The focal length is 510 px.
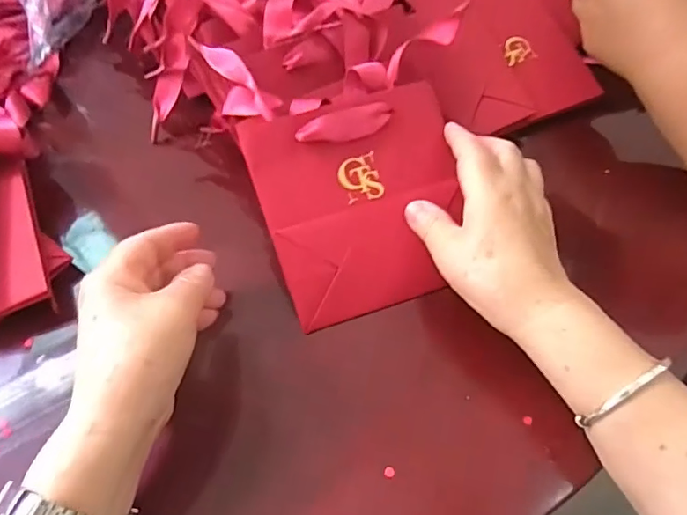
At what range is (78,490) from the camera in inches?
8.52

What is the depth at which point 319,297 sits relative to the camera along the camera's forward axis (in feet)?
1.101

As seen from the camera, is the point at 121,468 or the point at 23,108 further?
the point at 23,108

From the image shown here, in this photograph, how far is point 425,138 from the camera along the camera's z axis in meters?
0.358

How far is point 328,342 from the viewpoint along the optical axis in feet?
1.111

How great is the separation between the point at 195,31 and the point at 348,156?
0.170 meters

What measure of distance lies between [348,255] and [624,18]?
0.958 ft

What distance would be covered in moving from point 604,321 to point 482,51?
29.4cm

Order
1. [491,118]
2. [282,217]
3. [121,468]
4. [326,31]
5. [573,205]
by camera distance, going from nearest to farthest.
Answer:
[121,468] < [282,217] < [326,31] < [491,118] < [573,205]

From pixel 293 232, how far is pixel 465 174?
115 mm

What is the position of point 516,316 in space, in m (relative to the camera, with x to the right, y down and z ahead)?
(0.097, 0.034, 0.280)

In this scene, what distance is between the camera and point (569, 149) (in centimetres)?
52.4

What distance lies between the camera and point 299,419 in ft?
1.043

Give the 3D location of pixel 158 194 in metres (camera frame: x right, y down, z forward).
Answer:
(-0.184, -0.061, 0.518)

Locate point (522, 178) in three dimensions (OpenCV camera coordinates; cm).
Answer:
(11.4, -4.9, 32.6)

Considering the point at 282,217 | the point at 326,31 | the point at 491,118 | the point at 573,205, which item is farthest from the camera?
the point at 573,205

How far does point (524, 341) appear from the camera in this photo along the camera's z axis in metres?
0.280

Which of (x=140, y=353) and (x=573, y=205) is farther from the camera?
(x=573, y=205)

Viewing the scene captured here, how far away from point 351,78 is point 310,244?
4.73 inches

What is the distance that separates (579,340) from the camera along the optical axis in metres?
0.260

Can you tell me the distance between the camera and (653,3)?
391mm

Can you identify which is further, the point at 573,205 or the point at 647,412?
the point at 573,205

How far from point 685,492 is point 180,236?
0.302 m
